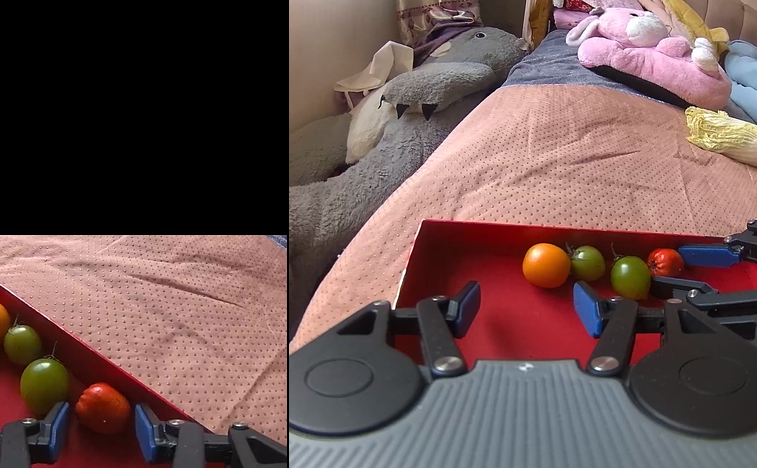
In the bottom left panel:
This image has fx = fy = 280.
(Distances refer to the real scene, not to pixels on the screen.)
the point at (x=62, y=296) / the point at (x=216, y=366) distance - 13.9 cm.
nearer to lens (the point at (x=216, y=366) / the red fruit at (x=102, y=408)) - The red fruit at (x=102, y=408).
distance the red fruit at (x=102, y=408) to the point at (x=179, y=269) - 19.6 cm.
